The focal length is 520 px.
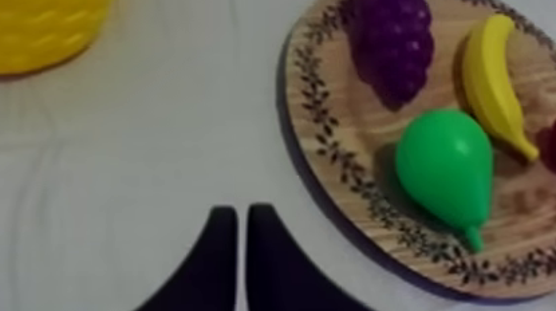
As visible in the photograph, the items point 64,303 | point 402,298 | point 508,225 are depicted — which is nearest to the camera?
point 64,303

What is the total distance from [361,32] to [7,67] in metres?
0.281

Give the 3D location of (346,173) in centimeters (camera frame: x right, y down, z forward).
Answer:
(4.7, 1.3, 35.8)

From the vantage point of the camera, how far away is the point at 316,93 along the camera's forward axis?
0.390 m

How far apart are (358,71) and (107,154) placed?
20.9 centimetres

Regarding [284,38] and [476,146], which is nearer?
[476,146]

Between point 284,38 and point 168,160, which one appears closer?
point 168,160

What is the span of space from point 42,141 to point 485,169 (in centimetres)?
30.5

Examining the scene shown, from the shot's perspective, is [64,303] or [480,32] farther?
[480,32]

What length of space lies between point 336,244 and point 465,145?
10.7 cm

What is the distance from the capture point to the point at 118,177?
334 mm

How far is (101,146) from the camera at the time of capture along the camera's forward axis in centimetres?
34.4

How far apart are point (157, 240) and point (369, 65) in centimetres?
21.6

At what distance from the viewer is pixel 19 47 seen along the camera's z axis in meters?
0.320

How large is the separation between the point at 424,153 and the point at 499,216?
0.320 ft

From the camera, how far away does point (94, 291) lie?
0.290 meters

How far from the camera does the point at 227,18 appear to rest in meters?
0.431

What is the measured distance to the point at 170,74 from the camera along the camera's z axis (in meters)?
0.389

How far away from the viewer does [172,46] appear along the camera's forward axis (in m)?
0.404

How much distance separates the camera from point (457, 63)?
452 mm

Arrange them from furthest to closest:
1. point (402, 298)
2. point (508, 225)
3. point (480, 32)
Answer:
point (480, 32) > point (508, 225) > point (402, 298)

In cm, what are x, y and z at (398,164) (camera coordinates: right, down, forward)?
(8.1, 0.6, 34.4)

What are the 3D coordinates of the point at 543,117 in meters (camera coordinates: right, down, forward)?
(0.248, -0.033, 0.436)
